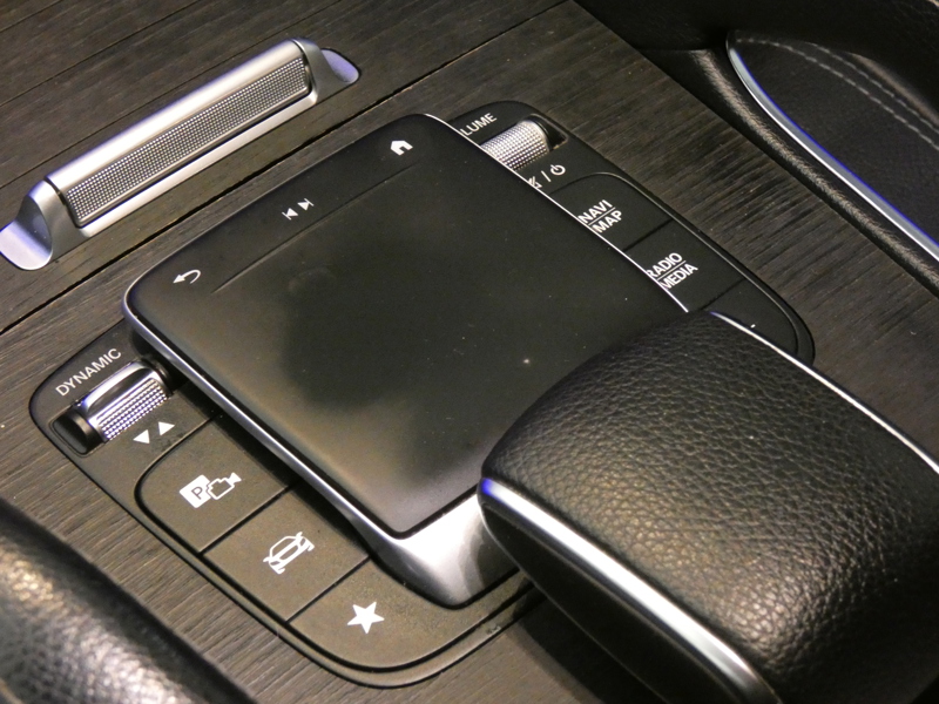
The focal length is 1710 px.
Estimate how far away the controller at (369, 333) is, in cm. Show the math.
Endpoints: (174, 254), (511, 570)
Physical span: about 9.7 cm
Span in the image = sqrt((511 - 174)^2 + (570 - 254)^2) = 462 px
Distance = focal length * physical span / span in the image = 1710 * 9.7 / 462 = 35.9 cm
